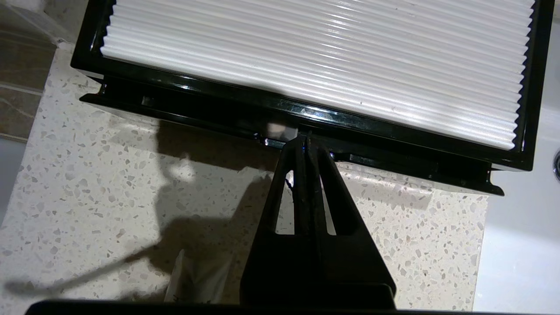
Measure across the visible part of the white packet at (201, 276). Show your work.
Actual size: about 3.4 cm
Edge pixels: (171, 275), (226, 278)
Size in the image = sqrt((226 - 171)^2 + (278 - 275)^2) = 55 px
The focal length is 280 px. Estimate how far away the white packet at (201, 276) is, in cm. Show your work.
Depth = focal length * actual size / size in the image = 280 * 3.4 / 55 = 17.3 cm
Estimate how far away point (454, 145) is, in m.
0.131
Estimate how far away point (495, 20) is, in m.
0.140
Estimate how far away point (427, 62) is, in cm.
13.4
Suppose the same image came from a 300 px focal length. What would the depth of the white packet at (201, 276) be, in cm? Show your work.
Depth = focal length * actual size / size in the image = 300 * 3.4 / 55 = 18.5 cm
